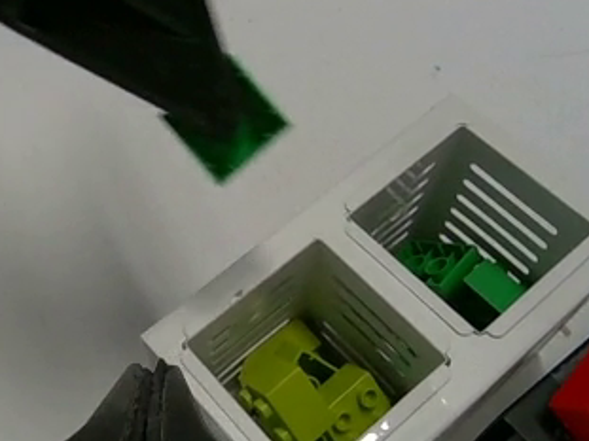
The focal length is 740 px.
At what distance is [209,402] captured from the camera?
0.282 m

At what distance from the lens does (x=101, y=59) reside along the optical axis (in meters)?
0.226

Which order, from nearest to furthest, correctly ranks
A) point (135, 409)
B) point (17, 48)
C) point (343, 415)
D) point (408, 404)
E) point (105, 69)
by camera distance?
point (135, 409) < point (105, 69) < point (408, 404) < point (343, 415) < point (17, 48)

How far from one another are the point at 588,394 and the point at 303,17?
38.8cm

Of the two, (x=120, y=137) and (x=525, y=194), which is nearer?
(x=525, y=194)

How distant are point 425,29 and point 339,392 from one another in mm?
331

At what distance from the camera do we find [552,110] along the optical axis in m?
0.539

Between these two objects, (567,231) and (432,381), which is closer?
(432,381)

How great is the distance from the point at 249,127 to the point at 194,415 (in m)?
0.152

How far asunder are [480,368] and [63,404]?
9.36 inches

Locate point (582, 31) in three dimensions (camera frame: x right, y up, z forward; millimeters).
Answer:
(202, 133, 579)

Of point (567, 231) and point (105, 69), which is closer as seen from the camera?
point (105, 69)

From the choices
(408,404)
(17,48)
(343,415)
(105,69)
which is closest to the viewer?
(105,69)

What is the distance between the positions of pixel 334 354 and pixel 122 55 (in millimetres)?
211

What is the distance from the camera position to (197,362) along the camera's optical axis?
0.951 feet

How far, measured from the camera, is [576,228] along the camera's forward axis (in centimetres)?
34.2

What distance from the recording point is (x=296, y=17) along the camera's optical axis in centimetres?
57.8

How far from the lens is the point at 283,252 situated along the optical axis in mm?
319

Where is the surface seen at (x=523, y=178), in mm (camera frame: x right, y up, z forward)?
(100, 17, 351)

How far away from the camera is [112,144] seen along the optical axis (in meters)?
0.510

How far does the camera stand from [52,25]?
21.9 centimetres

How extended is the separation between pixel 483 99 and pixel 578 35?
94 millimetres

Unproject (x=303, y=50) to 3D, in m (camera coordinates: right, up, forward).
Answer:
(0.005, 0.123, 0.561)
